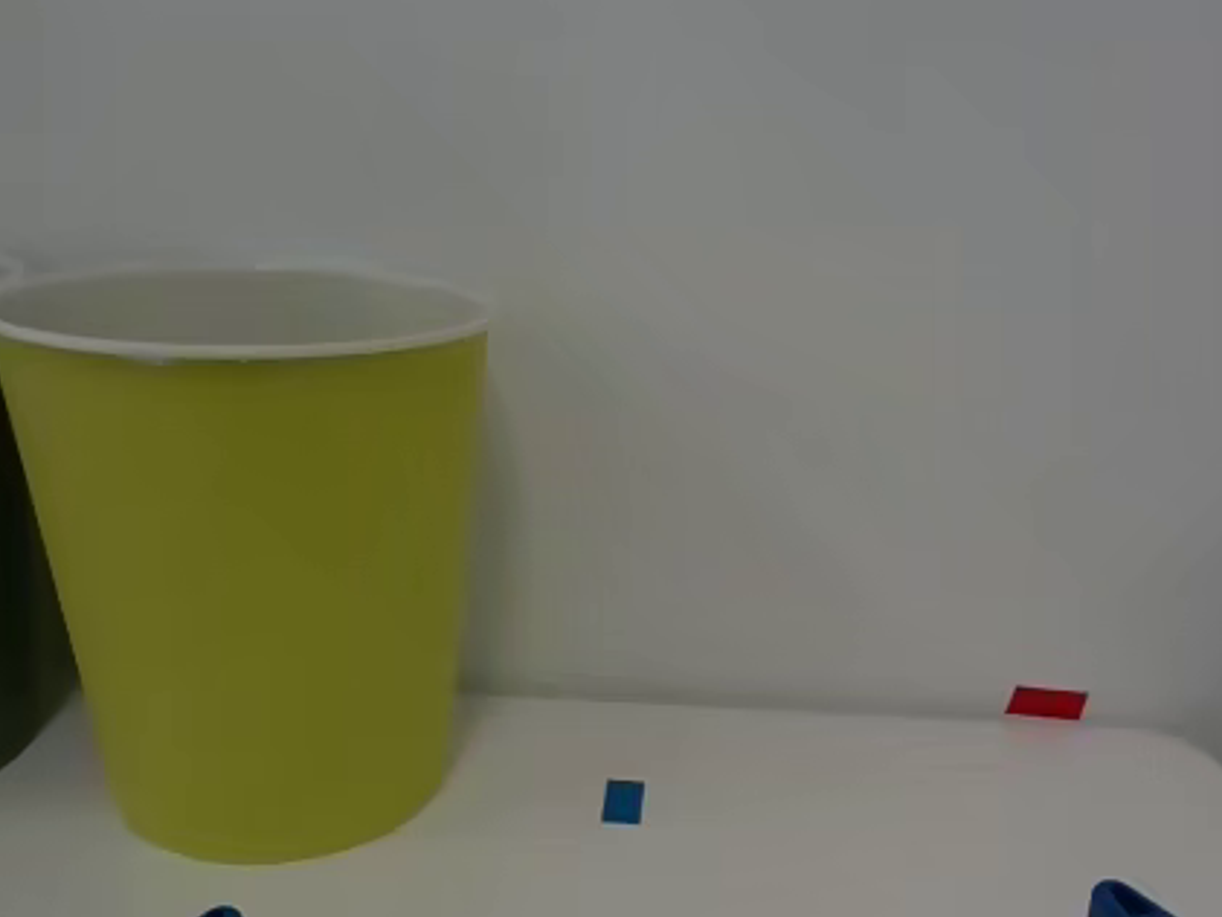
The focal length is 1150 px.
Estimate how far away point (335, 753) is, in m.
0.49
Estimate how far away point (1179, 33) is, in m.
0.47
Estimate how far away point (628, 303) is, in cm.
55.6
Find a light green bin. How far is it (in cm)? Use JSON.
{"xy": [262, 567], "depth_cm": 44.5}
